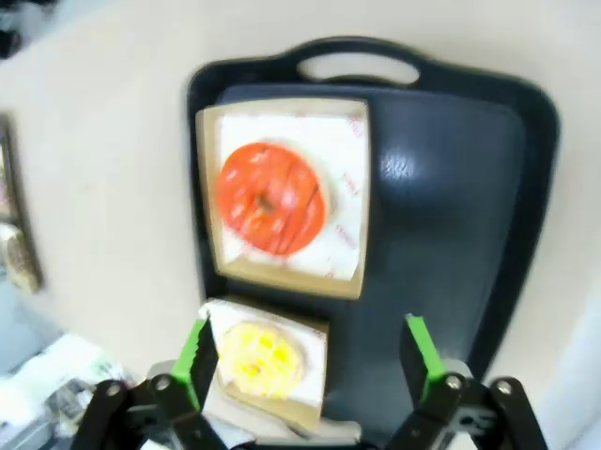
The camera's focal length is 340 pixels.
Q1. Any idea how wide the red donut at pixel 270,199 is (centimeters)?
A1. 9.2cm

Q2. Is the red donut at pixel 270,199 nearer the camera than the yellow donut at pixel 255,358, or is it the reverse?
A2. The red donut

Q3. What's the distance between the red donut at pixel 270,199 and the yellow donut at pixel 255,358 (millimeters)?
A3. 169mm

